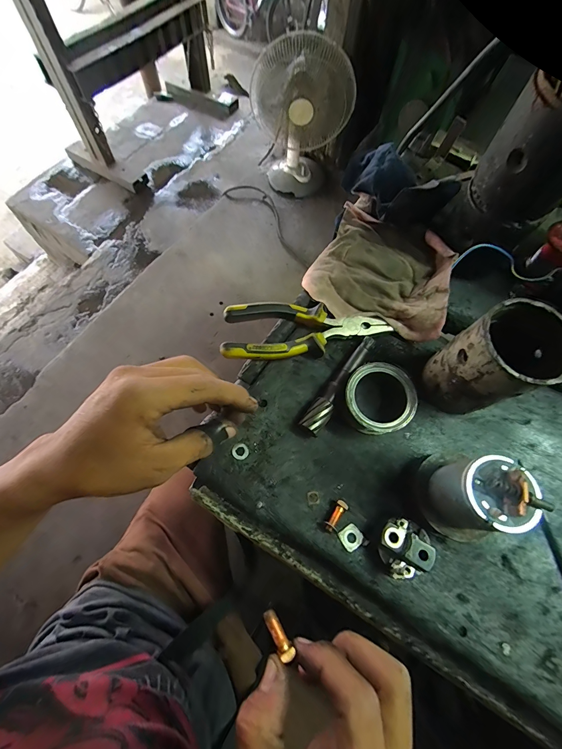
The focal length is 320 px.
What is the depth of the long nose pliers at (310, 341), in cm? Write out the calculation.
Opposite edges: (226, 322), (387, 323)
Actual size across the view ≈ 16.2 cm
Size in the image = √((387 - 226)² + (323 - 322)²) = 161 px
Depth = focal length × actual size / size in the image = 320 × 16.2 / 161 = 32.2 cm
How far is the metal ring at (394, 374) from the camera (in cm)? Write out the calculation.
Opposite edges: (344, 399), (418, 399)
Actual size across the view ≈ 7.0 cm
Size in the image = 418 - 344 = 74 px
Depth = focal length × actual size / size in the image = 320 × 7.0 / 74 = 30.3 cm
